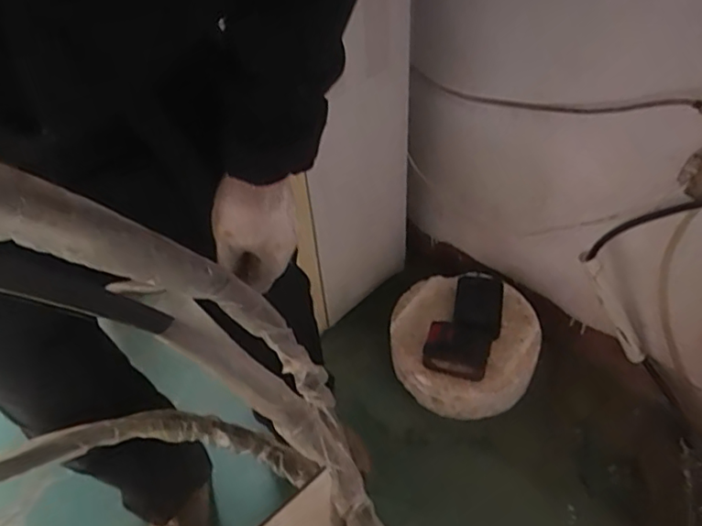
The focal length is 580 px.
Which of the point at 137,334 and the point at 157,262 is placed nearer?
the point at 157,262

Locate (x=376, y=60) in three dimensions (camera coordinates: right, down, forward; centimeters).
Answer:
(4.3, -34.7, 99.3)

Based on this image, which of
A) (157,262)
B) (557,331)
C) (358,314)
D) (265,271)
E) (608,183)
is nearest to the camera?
(157,262)

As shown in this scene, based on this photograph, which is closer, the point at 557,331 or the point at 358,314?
the point at 557,331

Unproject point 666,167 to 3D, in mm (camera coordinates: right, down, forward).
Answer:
(434, -131, 793)

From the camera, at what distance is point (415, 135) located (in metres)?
1.181

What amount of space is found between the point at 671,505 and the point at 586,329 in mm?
342

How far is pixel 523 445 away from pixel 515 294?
0.296 meters

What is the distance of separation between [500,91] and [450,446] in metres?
0.667

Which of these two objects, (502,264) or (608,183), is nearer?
(608,183)

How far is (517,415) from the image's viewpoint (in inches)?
44.82

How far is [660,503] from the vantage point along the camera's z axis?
1023 mm

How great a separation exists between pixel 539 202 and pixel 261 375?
694 mm

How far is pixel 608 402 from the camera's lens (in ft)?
3.769

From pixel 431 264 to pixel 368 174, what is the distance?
0.277 meters

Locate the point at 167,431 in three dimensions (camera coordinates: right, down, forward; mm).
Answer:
(-217, 198, 681)

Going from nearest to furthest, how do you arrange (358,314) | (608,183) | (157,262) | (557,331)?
(157,262)
(608,183)
(557,331)
(358,314)

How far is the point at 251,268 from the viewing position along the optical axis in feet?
1.958

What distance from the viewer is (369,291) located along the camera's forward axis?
55.88 inches

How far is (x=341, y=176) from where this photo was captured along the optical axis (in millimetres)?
1181

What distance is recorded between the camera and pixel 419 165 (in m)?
1.194

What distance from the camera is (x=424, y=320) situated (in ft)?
3.747

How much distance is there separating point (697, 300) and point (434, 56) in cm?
68.6
